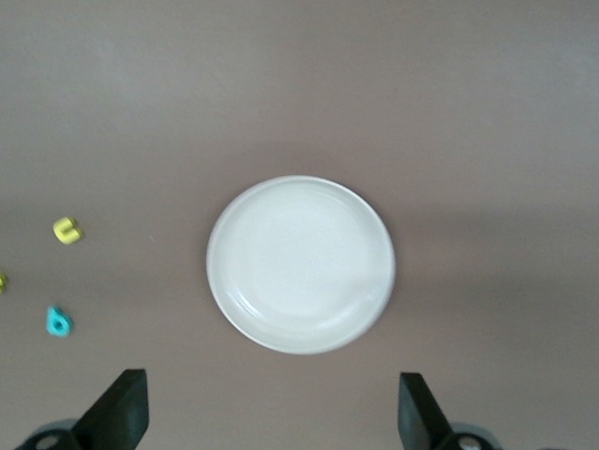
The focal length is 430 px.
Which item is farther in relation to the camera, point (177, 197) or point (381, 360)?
point (381, 360)

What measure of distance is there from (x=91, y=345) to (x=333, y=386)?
298 mm

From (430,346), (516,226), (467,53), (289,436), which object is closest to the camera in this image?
(467,53)

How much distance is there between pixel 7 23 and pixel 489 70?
0.502 metres

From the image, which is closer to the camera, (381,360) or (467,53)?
(467,53)

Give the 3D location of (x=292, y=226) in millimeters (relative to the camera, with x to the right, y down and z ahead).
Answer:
(-7, 2, 472)

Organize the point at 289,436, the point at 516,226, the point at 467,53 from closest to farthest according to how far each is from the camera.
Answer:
the point at 467,53
the point at 516,226
the point at 289,436

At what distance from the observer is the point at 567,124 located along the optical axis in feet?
1.450

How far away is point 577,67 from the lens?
0.430m

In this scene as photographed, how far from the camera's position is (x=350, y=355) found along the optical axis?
19.98 inches

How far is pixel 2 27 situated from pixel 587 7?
596 millimetres

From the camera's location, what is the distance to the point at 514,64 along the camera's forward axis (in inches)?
17.01

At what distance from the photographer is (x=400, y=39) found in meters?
0.432

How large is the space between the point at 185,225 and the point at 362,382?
0.281m

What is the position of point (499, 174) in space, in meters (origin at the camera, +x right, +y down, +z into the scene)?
(0.216, -0.054, 0.456)

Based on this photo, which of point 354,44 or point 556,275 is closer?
point 354,44

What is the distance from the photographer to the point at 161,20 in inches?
17.28

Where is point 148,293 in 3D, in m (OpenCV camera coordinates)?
(-0.176, 0.080, 0.502)

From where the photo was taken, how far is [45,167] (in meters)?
0.475

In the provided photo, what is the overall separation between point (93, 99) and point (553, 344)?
58.6cm

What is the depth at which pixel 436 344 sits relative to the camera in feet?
1.640

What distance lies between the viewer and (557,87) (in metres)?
0.435

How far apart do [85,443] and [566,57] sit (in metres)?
0.509
